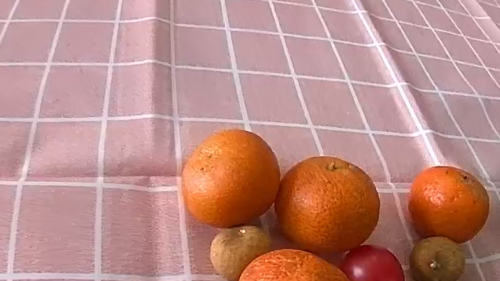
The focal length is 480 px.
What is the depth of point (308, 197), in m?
0.197
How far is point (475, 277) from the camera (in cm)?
24.2
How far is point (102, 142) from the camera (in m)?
0.220
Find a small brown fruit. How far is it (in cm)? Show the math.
Location: (235, 248)
Opposite edges: (215, 268), (259, 227)
Span in pixels = √((259 - 215)² + (268 - 227)²) = 60 px
Actual span ≈ 2.5 cm
Distance = focal length × actual span / span in pixels = 480 × 2.5 / 60 = 20.0 cm
